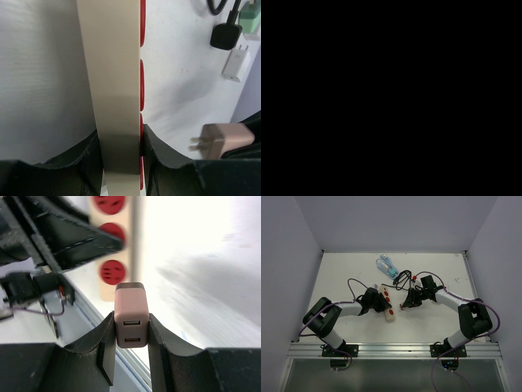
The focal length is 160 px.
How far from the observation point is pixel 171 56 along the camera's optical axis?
7.43 inches

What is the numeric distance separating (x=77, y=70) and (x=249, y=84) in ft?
2.192

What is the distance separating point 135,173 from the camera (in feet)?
0.392

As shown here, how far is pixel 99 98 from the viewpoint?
0.089m

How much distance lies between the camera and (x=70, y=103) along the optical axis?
0.120 m

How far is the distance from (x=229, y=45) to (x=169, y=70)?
10.6cm

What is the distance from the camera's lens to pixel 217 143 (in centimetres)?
15.0

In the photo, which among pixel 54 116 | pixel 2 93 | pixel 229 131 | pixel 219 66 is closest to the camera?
pixel 2 93

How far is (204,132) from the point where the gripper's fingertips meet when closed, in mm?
84

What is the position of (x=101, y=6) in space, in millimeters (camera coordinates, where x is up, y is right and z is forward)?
(40, -14, 68)

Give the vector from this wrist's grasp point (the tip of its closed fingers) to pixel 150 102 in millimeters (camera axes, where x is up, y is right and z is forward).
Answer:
(21, 29, 43)

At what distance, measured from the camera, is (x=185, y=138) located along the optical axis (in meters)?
0.313

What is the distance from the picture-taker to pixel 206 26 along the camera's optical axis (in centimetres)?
22.2

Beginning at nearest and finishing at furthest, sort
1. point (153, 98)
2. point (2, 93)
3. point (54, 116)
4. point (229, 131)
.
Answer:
1. point (2, 93)
2. point (54, 116)
3. point (229, 131)
4. point (153, 98)

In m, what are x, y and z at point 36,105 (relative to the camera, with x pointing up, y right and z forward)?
(-0.004, -0.064, 0.104)

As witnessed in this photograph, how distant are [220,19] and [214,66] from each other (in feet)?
0.263

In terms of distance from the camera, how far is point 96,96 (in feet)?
0.289

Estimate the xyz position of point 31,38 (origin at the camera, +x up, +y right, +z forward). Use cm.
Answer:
(3.5, -5.8, 9.0)

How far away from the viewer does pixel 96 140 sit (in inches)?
4.12

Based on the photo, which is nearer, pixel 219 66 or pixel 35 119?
pixel 35 119

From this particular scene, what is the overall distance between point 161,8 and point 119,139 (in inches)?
5.06

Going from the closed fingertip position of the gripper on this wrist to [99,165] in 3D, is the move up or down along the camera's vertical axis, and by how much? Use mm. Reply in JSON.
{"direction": "down", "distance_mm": 20}

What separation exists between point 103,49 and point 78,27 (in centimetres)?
4.4

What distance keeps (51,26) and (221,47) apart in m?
0.228

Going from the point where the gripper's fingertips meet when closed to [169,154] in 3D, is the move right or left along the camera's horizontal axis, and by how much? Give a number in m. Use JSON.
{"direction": "right", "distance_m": 0.026}

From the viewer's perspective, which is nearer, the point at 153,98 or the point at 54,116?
the point at 54,116
